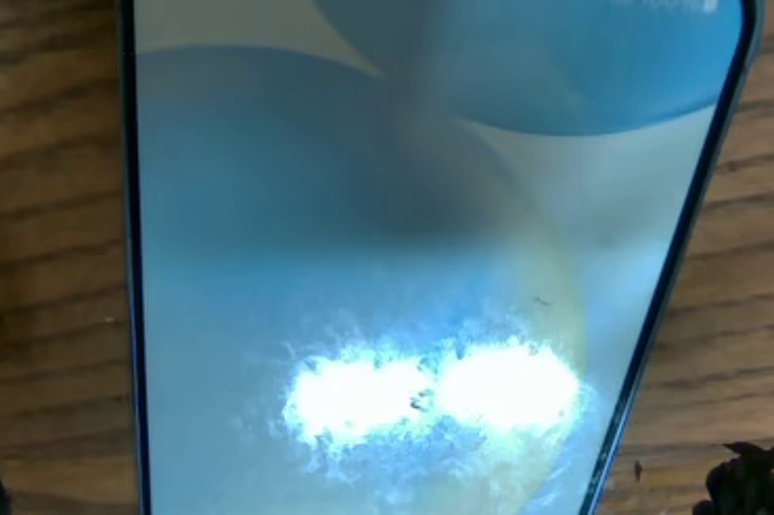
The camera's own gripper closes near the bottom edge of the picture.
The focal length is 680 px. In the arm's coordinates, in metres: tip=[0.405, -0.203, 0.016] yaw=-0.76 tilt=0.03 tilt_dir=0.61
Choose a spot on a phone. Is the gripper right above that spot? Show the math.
Phone: pixel (429, 93)
Where the gripper would land: (334, 442)
Error right in the picture ≈ 0.013 m
Error up in the picture ≈ 0.055 m
Picture right, in the arm's axes = (cos(yaw), sin(yaw)) = (cos(-0.76), sin(-0.76)) = (0.725, -0.689)
Picture up, in the arm's axes = (-sin(yaw), cos(yaw)) = (0.689, 0.725)
Move = error right · picture right + error up · picture up = 0.013 · (0.725, -0.689) + 0.055 · (0.689, 0.725) = (0.047, 0.031) m
Goal = tip + move = (0.405, -0.203) + (0.047, 0.031) = (0.452, -0.172) m
Length of the move = √(0.047² + 0.031²) = 0.056 m
Lined up (within 0.02 m)? 0.056 ≥ 0.02, so no
